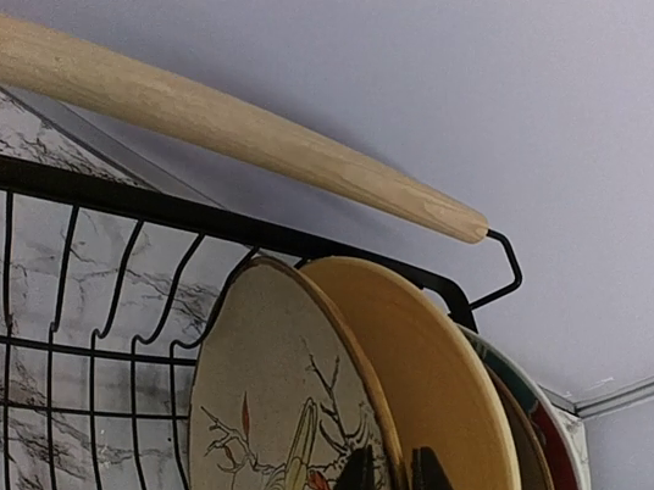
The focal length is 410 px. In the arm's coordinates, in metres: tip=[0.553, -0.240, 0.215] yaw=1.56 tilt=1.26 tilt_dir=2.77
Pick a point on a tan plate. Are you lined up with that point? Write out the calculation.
Tan plate: at (443, 400)
Where the gripper would land if lowered vertically: (393, 465)
Gap right in the image ≈ 0.015 m
Gap up in the image ≈ 0.020 m
Image right, in the arm's axes = (cos(yaw), sin(yaw)) = (cos(1.56), sin(1.56)) = (0.011, 1.000)
Image up, in the arm's axes = (-sin(yaw), cos(yaw)) = (-1.000, 0.011)
Move = gap right · image right + gap up · image up = 0.015 · (0.011, 1.000) + 0.020 · (-1.000, 0.011) = (-0.020, 0.015) m
Target = tip + move = (0.553, -0.240) + (-0.020, 0.015) = (0.533, -0.225) m
Distance to move = √((-0.020)² + 0.015²) = 0.025 m
Lined up (within 0.02 m)? 0.025 ≥ 0.02, so no
